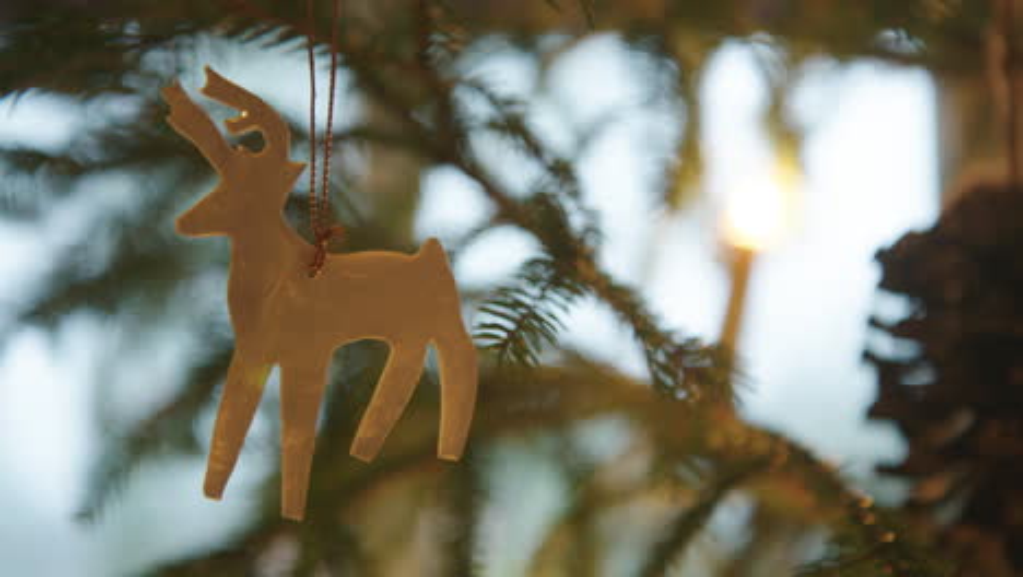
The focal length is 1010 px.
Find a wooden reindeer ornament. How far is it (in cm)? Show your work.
Position in the image: (311, 304)
Opposite edges: (180, 86), (442, 457)
Size in pixels = √((442 − 180)² + (457 − 86)²) = 454 px
Real size ≈ 8.2 cm
Depth = focal length × real size / size in pixels = 1010 × 8.2 / 454 = 18.2 cm
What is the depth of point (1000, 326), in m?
0.238
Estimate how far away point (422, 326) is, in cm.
19.0
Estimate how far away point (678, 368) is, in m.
0.198
